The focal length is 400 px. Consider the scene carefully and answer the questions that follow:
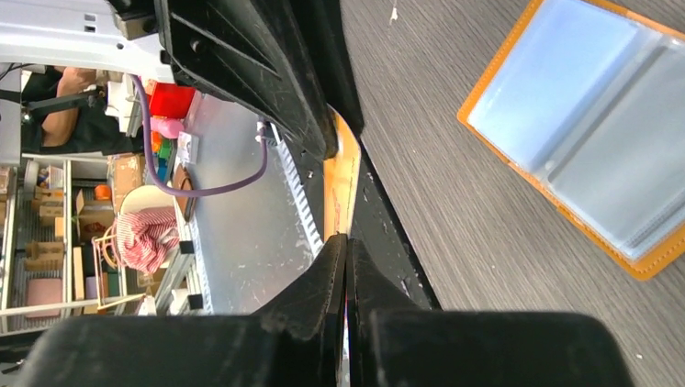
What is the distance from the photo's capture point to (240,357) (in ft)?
0.10

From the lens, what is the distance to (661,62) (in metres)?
0.19

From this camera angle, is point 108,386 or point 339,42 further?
point 339,42

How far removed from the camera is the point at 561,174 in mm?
226

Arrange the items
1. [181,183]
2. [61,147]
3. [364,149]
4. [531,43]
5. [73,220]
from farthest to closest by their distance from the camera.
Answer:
[73,220] → [61,147] → [181,183] → [364,149] → [531,43]

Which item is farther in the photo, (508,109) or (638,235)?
(508,109)

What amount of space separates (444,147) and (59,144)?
1.61 meters

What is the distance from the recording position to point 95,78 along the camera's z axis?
1.24m

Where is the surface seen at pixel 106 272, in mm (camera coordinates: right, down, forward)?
(-2155, 726, 3642)

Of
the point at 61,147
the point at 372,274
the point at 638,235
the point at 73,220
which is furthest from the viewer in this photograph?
the point at 73,220

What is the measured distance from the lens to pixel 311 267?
0.353ft

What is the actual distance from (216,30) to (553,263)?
0.22 meters

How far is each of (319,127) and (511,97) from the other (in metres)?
0.16

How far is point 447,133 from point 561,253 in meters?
0.12

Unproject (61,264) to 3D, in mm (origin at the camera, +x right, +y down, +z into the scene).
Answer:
(-2500, 634, 3553)

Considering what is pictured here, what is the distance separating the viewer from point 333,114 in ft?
0.50

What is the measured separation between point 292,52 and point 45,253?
4.29m

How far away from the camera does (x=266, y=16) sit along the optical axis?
0.13 m

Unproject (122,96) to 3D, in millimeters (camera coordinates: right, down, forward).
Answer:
(-676, -297, 1234)

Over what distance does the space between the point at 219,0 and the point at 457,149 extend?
0.663 feet

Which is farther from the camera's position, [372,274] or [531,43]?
[531,43]

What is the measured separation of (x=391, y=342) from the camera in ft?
0.10

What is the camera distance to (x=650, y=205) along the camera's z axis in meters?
0.19
